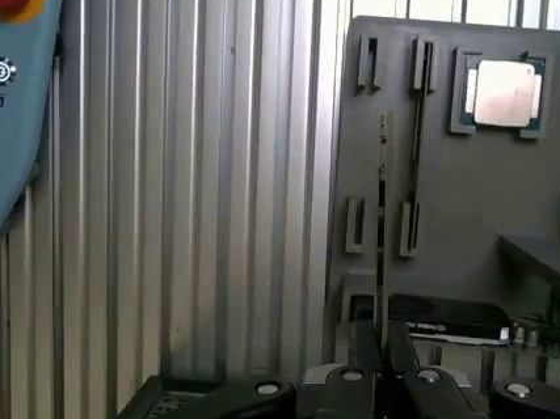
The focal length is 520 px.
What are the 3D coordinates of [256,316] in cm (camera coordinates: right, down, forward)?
(-1.6, 7.7, 38.1)

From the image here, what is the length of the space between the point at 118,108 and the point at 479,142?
0.833 ft

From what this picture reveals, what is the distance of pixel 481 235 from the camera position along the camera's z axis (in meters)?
0.35

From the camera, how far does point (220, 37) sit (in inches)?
14.25

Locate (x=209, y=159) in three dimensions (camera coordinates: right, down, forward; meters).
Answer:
(-0.049, -0.036, 0.371)

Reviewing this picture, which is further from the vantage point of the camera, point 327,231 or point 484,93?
point 327,231

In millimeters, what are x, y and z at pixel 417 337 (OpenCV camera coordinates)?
(79, 73, 291)

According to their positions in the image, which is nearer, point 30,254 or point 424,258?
point 424,258

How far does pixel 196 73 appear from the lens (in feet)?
1.21

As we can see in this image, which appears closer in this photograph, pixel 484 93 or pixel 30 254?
pixel 484 93

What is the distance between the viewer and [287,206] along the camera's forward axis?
0.37m

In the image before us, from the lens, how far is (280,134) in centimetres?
36.7

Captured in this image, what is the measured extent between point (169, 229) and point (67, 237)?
0.07 metres

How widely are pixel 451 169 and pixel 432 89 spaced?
6.0 cm

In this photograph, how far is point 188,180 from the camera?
375mm

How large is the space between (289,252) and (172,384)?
4.97 inches

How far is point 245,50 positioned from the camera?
360mm

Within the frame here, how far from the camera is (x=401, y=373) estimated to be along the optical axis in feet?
0.36

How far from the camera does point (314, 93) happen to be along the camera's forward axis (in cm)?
35.9

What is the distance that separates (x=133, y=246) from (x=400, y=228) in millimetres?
191

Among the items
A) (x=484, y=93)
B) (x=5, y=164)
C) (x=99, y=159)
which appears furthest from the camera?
(x=99, y=159)

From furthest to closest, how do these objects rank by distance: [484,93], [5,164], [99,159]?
[99,159], [5,164], [484,93]

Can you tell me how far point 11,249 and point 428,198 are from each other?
30.1cm
